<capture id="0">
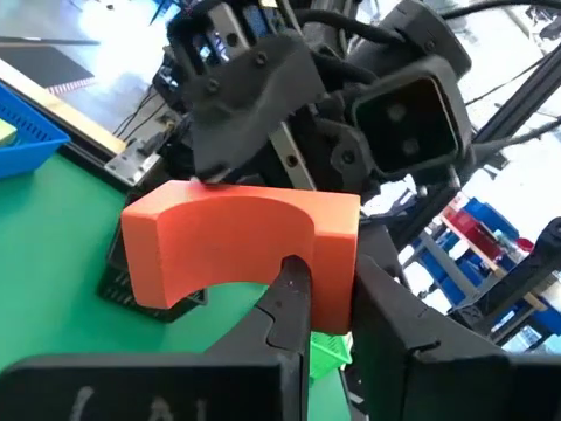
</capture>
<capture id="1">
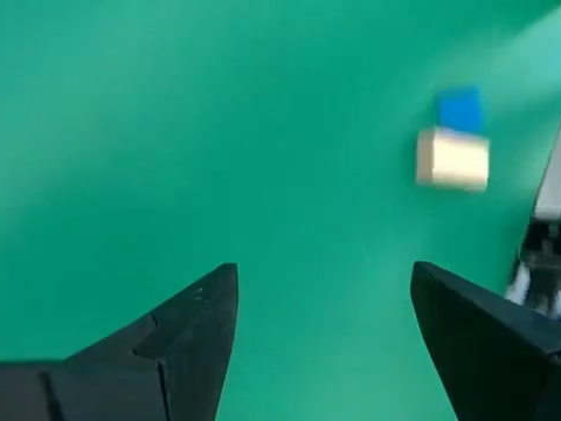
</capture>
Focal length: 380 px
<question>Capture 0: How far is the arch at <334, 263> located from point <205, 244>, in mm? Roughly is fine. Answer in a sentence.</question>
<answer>It's about 49mm.</answer>
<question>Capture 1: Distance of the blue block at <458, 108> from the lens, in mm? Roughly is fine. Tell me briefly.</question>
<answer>275mm from the camera.</answer>
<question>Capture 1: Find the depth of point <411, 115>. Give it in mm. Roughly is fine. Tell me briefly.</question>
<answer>Roughly 266mm from the viewpoint.</answer>
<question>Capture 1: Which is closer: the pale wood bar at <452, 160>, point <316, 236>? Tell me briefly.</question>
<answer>point <316, 236></answer>
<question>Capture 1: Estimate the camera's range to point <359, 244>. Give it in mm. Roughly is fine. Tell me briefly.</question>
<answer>Approximately 243mm.</answer>
